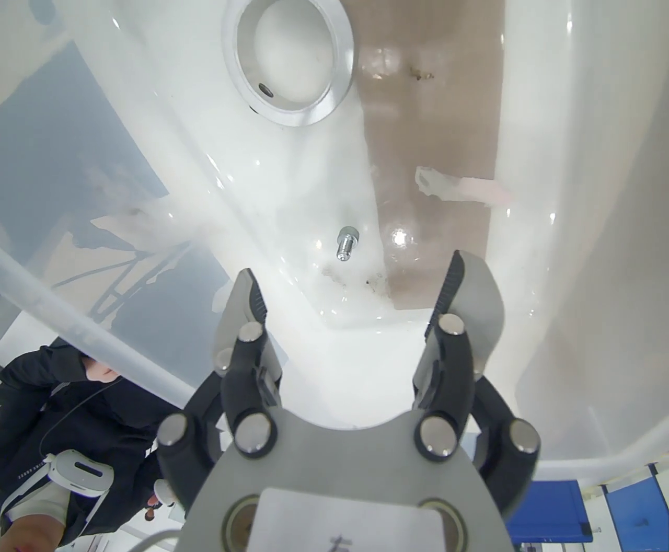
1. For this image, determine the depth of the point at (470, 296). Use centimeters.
9 centimeters, roughly.
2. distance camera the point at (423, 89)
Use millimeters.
Its depth is about 101 millimeters.
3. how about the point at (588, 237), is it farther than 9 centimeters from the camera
yes
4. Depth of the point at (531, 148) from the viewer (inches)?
Depth: 4 inches.
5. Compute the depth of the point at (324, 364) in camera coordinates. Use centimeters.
It's about 27 centimeters away.
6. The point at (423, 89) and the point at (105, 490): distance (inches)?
I get 43 inches.
